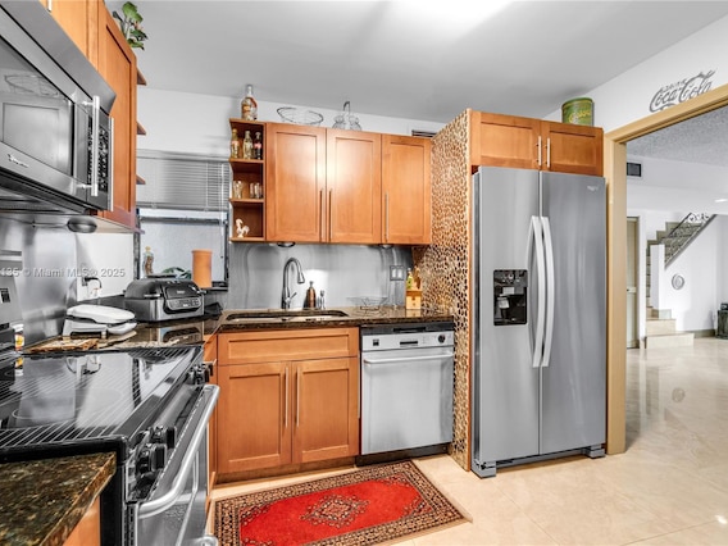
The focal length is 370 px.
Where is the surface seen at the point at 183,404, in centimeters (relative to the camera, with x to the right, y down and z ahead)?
(-56, 41, 116)

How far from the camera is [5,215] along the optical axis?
1.44 metres

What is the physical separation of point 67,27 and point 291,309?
2080 mm

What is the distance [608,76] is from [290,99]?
2.36 m

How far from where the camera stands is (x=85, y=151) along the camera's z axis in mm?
1159

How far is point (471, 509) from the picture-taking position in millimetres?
1961

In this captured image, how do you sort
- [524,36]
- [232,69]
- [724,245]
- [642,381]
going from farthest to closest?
[724,245] > [642,381] > [232,69] > [524,36]

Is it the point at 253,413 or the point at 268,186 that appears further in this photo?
the point at 268,186

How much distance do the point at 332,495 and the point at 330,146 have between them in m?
2.27

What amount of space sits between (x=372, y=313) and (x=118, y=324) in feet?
5.04

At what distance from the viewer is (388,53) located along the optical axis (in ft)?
7.69

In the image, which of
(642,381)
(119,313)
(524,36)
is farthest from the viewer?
(642,381)

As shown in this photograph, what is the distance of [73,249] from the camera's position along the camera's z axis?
1.94m

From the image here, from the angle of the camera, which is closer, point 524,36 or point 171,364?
point 171,364

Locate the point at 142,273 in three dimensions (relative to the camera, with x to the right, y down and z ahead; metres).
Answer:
(-1.64, 0.00, 2.77)

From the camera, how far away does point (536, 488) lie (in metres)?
2.14

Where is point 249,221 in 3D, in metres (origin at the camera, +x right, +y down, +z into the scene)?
(-0.89, -0.40, 2.88)

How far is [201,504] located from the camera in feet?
4.61

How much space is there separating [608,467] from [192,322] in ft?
9.20

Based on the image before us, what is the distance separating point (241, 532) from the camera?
1800 mm

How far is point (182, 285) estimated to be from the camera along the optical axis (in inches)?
91.7

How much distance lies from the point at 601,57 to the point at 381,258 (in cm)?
205
